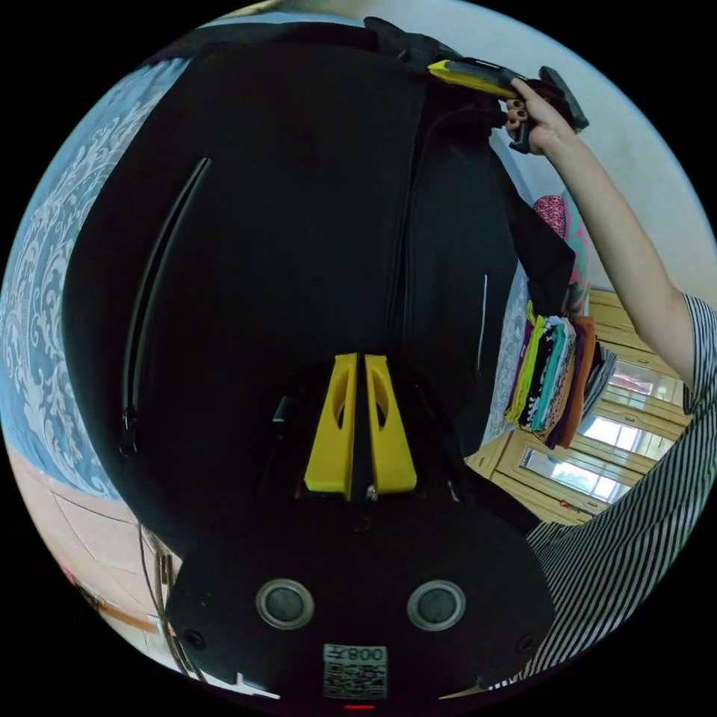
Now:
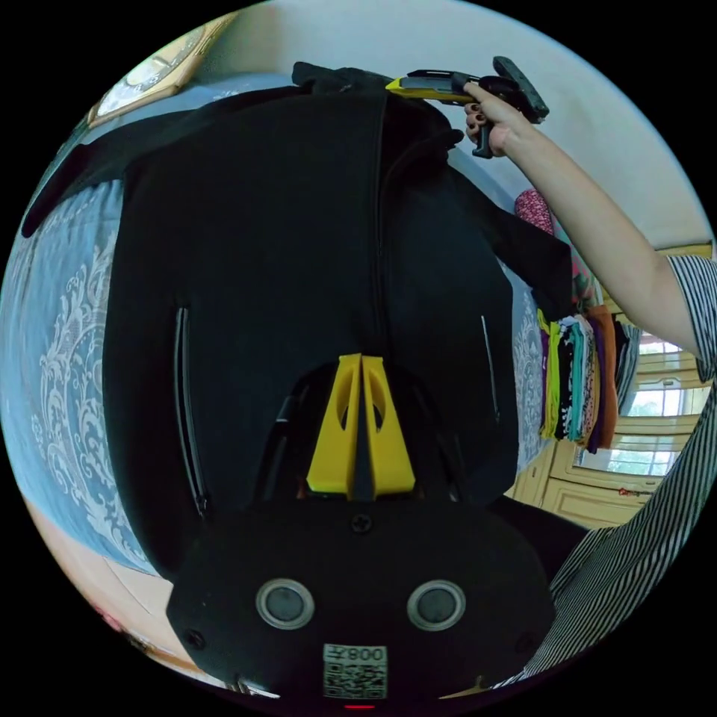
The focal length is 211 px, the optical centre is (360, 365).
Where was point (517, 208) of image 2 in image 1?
[536, 207]
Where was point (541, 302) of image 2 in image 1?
[534, 295]
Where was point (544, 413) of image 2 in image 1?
[512, 397]
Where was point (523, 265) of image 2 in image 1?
[527, 255]
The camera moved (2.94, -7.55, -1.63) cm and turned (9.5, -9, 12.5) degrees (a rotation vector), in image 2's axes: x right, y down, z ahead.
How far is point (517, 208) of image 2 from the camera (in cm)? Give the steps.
Same point in image 1: (536, 207)
Lens distortion: too large to triangulate
Depth ≈ 50.6 cm
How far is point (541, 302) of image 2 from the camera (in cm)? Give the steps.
Same point in image 1: (534, 295)
Lens distortion: too large to triangulate
Depth ≈ 48.8 cm
